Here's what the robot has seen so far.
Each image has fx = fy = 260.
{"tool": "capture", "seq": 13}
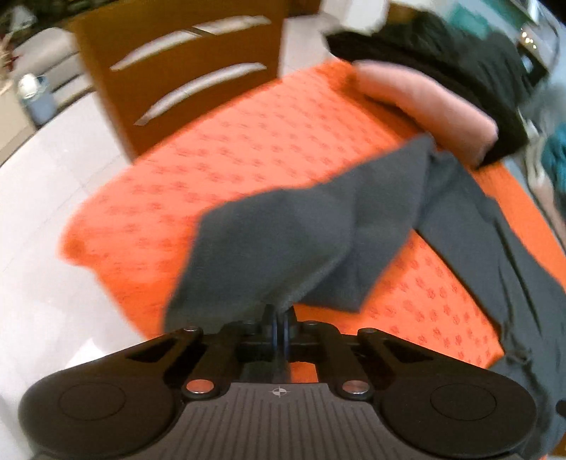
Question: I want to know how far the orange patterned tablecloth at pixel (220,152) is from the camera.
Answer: roughly 23.6 cm

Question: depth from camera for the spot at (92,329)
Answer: roughly 77.7 cm

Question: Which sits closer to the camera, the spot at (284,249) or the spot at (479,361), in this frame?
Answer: the spot at (284,249)

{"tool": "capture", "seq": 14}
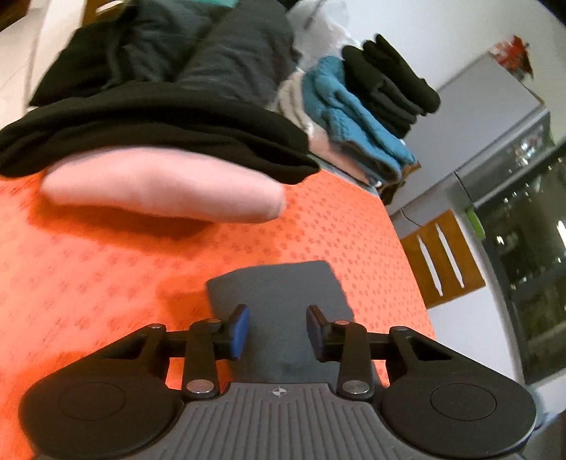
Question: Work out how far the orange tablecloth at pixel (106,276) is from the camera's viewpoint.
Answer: roughly 18.7 cm

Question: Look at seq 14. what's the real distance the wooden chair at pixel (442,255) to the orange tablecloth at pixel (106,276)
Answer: roughly 127.8 cm

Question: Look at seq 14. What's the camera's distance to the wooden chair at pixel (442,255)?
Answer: roughly 108.2 cm

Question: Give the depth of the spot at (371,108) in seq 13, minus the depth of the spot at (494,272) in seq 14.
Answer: -99.9 cm

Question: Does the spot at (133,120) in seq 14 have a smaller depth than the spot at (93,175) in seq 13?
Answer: yes

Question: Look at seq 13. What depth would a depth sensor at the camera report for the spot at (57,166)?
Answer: roughly 98.7 cm

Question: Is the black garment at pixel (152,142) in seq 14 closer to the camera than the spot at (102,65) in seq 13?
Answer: yes

